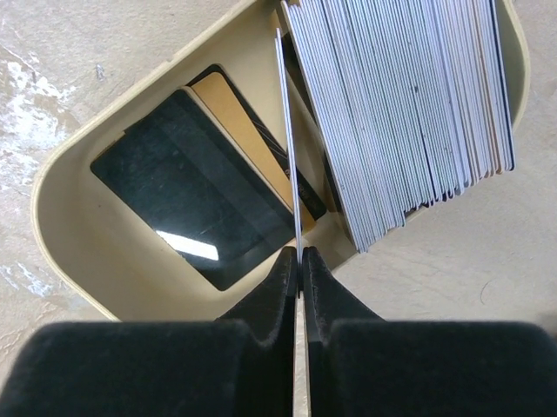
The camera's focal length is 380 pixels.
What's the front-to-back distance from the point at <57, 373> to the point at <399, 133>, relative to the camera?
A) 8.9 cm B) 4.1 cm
A)
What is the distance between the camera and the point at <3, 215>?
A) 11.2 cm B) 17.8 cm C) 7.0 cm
B)
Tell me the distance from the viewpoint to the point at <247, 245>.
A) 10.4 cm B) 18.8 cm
B)
